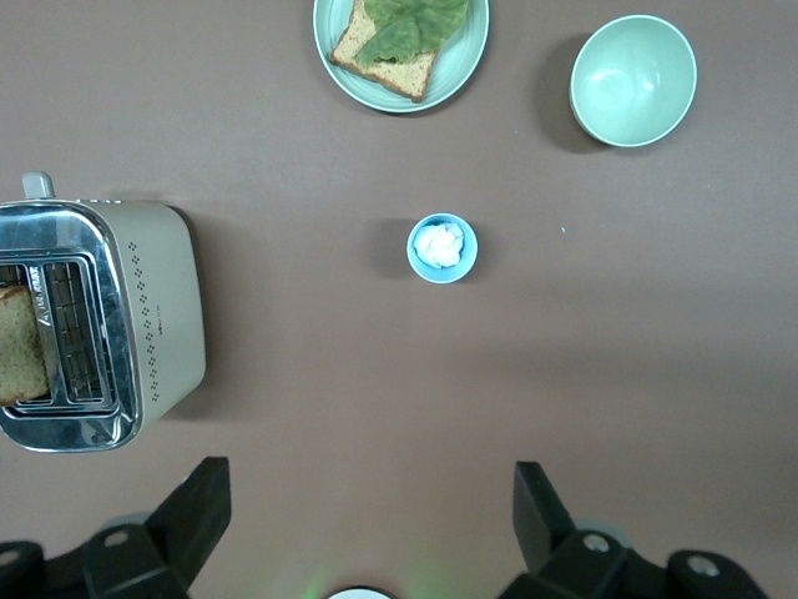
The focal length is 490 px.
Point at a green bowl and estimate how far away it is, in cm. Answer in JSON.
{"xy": [636, 71], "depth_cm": 55.4}
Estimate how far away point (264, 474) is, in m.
0.680
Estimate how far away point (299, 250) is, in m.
0.619
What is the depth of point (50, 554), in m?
0.713
